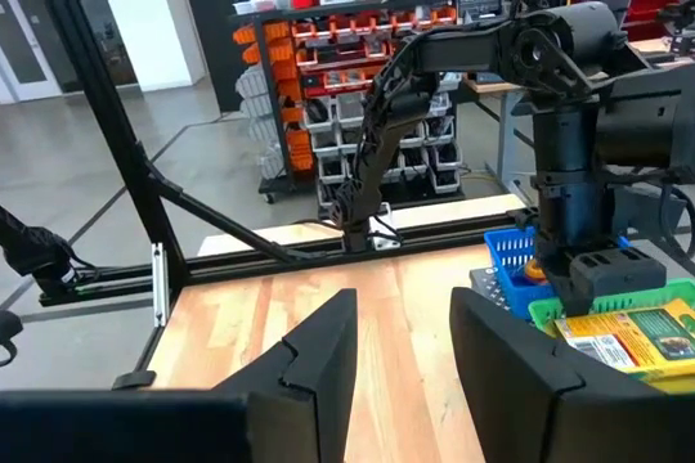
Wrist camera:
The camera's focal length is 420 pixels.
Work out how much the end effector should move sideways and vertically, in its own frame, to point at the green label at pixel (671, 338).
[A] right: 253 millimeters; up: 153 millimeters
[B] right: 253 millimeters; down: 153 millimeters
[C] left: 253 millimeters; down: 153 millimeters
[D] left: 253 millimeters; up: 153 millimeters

[B]

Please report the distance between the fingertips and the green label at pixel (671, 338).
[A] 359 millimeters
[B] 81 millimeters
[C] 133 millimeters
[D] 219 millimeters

[A]

